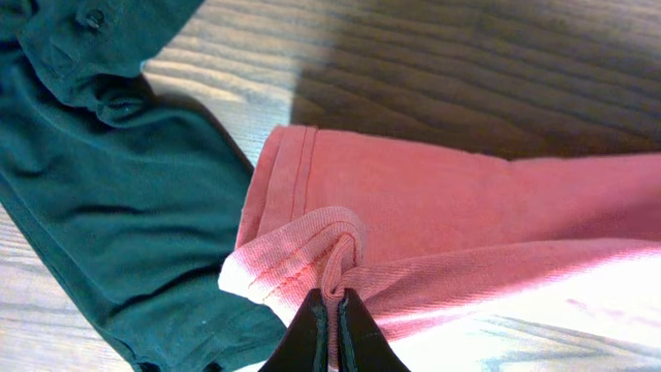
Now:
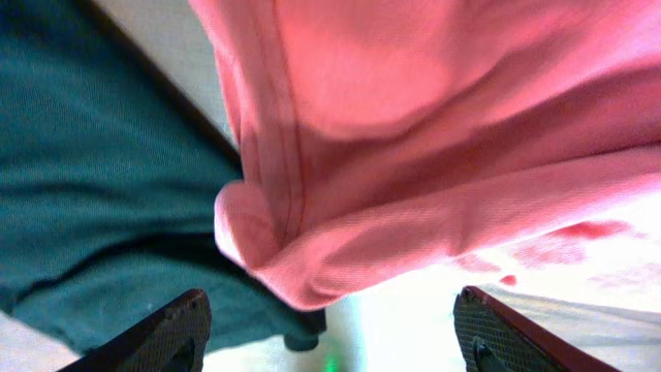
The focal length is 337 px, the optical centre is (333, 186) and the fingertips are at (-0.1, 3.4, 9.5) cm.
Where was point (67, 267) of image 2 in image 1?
[161, 285]
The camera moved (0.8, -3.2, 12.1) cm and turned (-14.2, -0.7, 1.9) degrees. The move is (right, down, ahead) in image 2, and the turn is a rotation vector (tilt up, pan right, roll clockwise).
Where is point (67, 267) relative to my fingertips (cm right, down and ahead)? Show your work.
Same point in image 1: (161, 285)
Lens distortion: small
Without the rotation = (161, 285) rotated by (14.2, 0.7, -1.9) degrees = (175, 204)
Disparity in x = 175 - 67 = 108 px
Pixels from centre = 175 - 333 = -158 px
Depth = (focal length × move right - pixels from centre × move ahead) / disparity = (337 × 0.8 - (-158) × 12.1) / 108 = (269.6 - (-1911.8)) / 108 = 2181.4 / 108 = 20.2 cm
Right of the camera ≈ -16.2 cm
Down from the camera ≈ 4.9 cm
Offset = (right, down, depth) - fingertips = (-16.2, 4.9, 20.2) - (-0.1, 3.4, 9.5) = (-16.1, 1.5, 10.7) cm
Between the fingers? no
